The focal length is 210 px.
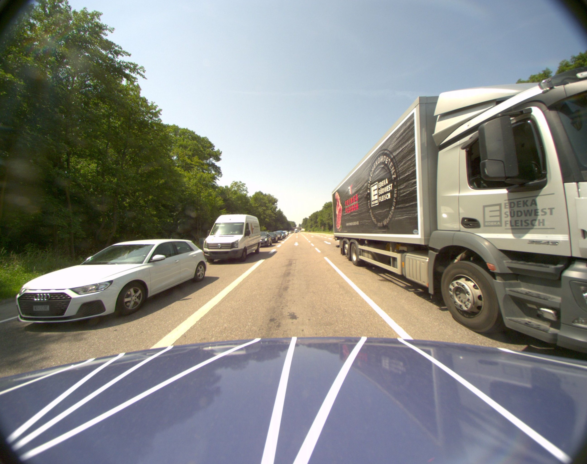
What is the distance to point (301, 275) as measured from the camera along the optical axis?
7576 mm

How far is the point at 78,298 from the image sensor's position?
3.39 metres

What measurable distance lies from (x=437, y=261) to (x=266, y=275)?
5.55 m

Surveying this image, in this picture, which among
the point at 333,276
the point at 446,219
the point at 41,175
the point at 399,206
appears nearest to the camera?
the point at 446,219

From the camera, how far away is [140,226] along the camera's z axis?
17106mm

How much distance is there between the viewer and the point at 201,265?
6631mm

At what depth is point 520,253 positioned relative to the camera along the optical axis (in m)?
2.27

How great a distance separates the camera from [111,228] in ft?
50.3

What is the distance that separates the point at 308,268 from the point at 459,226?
6266 mm

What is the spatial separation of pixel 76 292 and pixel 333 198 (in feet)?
35.8

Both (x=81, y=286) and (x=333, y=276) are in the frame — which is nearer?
(x=81, y=286)

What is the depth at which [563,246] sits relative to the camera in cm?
194

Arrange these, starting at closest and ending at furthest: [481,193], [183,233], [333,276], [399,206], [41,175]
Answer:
[481,193] < [399,206] < [333,276] < [41,175] < [183,233]

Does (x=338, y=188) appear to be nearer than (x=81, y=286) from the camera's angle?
No

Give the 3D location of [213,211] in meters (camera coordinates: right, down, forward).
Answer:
(-12.93, -3.61, 33.04)

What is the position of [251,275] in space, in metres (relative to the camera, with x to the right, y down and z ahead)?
(-1.64, 1.56, 7.80)

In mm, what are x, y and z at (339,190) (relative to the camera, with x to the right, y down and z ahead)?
(2230, -2141, 10202)

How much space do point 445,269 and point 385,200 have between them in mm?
2010

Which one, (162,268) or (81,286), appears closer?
(81,286)

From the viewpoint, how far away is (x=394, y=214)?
4.11 m

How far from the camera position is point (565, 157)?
3.44m

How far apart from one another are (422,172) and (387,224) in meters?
1.60

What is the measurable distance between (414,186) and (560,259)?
89.5 inches
